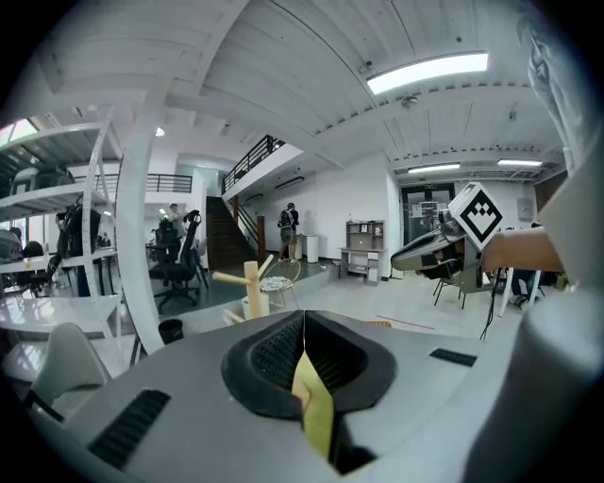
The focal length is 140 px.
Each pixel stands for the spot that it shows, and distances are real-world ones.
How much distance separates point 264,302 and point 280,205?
3.966 m

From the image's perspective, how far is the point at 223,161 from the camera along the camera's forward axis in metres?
6.427

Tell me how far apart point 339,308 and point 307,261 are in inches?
77.15

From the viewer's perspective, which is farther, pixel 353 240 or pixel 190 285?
pixel 353 240

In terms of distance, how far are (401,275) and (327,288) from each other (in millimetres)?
1751

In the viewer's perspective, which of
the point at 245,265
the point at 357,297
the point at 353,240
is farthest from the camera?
the point at 353,240

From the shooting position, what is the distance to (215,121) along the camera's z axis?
4722 millimetres

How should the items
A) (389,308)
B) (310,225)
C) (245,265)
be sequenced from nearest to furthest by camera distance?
1. (245,265)
2. (389,308)
3. (310,225)

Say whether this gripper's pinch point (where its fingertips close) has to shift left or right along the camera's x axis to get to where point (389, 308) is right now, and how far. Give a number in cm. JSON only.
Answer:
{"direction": "right", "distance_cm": 125.3}

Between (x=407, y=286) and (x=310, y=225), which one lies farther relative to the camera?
(x=310, y=225)

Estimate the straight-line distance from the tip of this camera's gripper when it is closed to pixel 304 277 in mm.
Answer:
2516

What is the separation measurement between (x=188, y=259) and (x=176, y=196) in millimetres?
5461

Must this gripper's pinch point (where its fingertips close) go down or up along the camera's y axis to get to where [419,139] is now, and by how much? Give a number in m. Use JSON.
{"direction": "up", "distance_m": 2.031}

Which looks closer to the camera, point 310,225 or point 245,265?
point 245,265

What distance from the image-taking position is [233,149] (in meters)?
6.284

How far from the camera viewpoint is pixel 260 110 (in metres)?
1.528

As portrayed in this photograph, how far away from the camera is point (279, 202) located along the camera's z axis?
4925 millimetres

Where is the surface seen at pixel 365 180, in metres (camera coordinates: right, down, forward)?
(1.441, -1.374, 2.975)

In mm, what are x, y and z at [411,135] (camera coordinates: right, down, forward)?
(2042, -1973, 1910)

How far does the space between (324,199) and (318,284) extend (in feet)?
7.344

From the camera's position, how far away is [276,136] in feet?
6.368

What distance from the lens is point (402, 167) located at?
9.527 feet

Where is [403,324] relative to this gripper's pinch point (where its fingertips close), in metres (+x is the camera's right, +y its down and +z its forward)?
(1.229, 0.990, 1.276)

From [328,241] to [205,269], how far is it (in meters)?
3.098

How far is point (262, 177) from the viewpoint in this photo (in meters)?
3.662

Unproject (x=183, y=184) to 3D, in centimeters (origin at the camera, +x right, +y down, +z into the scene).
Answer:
(-526.5, -248.1, 497.5)

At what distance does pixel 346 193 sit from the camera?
3311 millimetres
